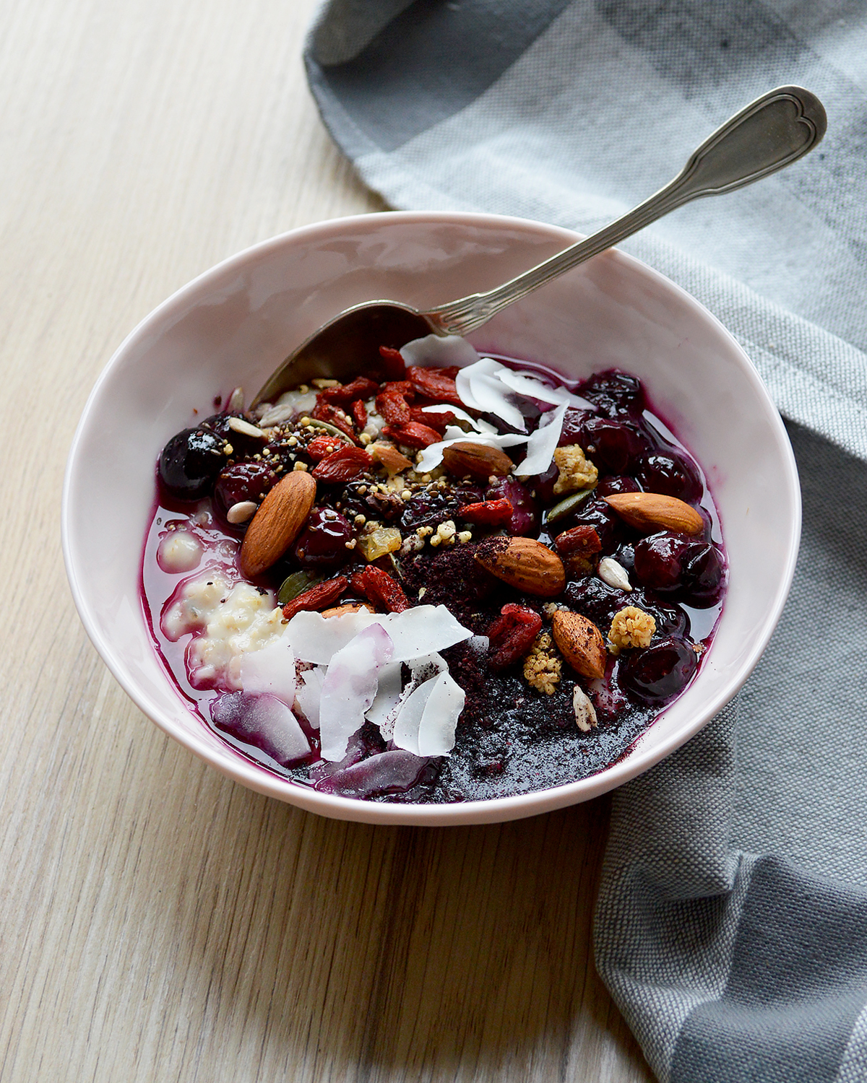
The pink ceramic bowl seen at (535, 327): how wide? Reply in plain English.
The width of the pink ceramic bowl seen at (535, 327) is 165 mm.
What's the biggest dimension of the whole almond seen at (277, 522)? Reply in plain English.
From one end to the other, the whole almond seen at (277, 522) is roughly 26 mm.
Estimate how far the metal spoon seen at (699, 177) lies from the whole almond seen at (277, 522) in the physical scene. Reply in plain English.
A string stretched from the whole almond seen at (277, 522) to the metal spoon seen at (699, 177) would measure 120 mm.
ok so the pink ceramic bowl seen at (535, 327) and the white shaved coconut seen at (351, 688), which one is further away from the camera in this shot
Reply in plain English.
For the pink ceramic bowl seen at (535, 327) versus the white shaved coconut seen at (351, 688), the deeper object is the pink ceramic bowl.
